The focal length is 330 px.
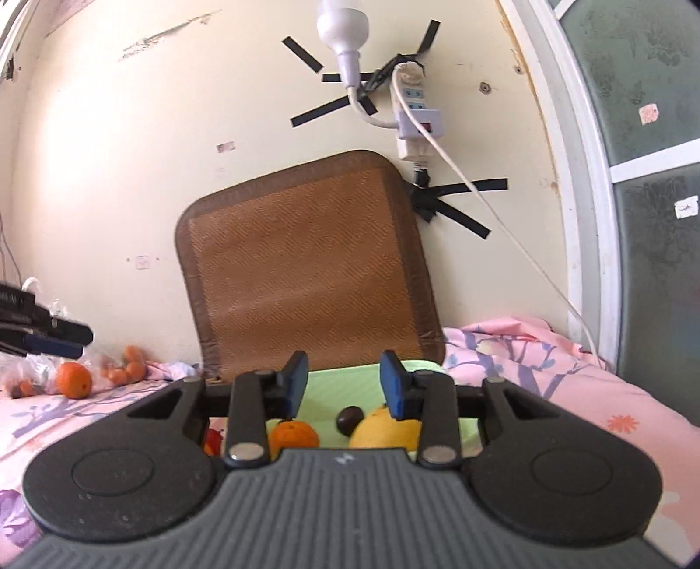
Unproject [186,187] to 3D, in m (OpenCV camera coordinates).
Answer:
(-0.273, -0.166, 0.507)

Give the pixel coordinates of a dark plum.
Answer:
(348, 419)

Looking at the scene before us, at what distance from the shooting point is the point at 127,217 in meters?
0.523

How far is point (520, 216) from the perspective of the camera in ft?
1.526

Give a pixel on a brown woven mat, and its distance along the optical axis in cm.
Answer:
(306, 280), 48.2 cm

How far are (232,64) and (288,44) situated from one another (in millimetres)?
110

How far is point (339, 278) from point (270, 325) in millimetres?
129

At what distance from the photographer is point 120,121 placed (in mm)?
509

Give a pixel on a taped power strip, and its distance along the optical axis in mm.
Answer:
(414, 151), 435 mm

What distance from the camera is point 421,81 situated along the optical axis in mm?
419

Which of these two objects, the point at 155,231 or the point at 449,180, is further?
the point at 155,231

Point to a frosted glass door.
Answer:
[647,174]

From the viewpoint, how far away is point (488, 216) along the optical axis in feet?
1.543

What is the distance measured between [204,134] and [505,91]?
0.535 metres

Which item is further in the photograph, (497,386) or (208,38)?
(208,38)

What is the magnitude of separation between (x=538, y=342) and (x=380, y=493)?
463mm

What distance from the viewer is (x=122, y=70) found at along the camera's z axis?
19.63 inches

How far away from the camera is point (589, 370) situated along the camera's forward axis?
292mm

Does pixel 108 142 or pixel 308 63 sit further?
pixel 108 142

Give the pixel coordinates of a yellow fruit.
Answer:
[385, 430]

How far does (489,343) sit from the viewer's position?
0.423 metres

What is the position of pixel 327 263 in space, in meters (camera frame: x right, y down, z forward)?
(-0.024, -0.028, 0.477)
